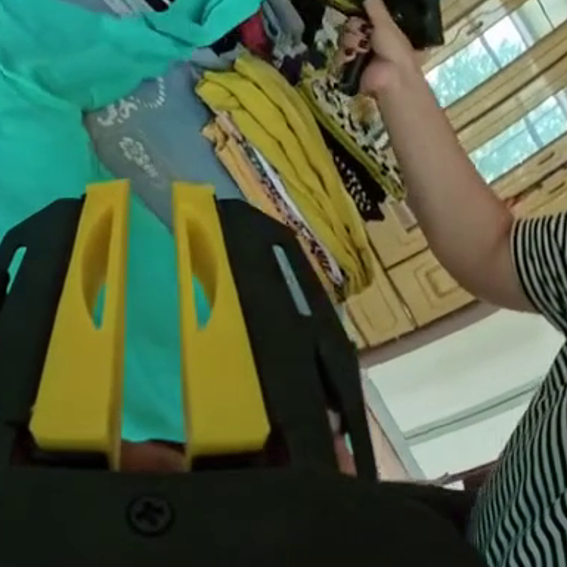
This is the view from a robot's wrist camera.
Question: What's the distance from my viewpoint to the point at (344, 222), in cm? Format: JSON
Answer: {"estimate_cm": 73.8}

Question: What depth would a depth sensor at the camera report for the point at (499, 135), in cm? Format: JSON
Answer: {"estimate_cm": 186.8}

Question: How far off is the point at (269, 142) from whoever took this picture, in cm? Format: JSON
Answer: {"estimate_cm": 63.5}

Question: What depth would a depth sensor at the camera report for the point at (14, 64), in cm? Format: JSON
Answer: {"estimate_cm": 28.6}

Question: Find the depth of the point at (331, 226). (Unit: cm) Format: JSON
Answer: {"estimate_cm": 70.7}

